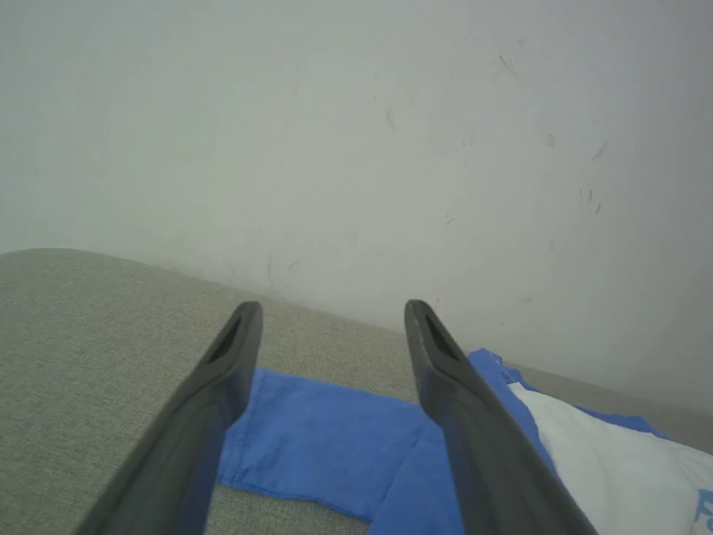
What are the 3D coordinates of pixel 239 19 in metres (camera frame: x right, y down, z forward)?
(-0.143, -0.303, 0.431)

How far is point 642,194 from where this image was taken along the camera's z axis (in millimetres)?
472

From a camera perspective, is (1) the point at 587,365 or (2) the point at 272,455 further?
(1) the point at 587,365

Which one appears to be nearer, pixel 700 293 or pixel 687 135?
pixel 687 135

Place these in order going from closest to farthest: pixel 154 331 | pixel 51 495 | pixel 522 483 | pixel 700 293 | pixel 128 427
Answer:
pixel 522 483
pixel 51 495
pixel 128 427
pixel 154 331
pixel 700 293

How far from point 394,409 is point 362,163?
1.044ft

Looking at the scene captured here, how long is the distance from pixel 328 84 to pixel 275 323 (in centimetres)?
30.1

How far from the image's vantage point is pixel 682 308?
532 mm

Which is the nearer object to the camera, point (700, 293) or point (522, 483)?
point (522, 483)

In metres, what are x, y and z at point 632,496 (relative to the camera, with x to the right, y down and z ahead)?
(0.173, 0.144, 0.228)

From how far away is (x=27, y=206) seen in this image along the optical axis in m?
0.555

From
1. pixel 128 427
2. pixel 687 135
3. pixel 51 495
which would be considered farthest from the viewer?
pixel 687 135

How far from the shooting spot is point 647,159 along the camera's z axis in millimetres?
453

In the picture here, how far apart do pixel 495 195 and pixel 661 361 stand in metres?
0.389

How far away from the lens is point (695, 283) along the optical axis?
1.687 feet

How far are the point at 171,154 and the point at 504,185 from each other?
0.458 m

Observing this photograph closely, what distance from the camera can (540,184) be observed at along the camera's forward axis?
1.566 feet

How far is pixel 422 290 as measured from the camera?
553mm

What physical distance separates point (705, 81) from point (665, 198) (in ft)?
0.464

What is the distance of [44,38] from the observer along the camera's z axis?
1.489 ft

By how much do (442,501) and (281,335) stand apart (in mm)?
200

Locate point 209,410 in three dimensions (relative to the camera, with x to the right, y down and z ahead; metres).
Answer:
(-0.028, 0.027, 0.069)

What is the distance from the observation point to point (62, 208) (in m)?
0.551
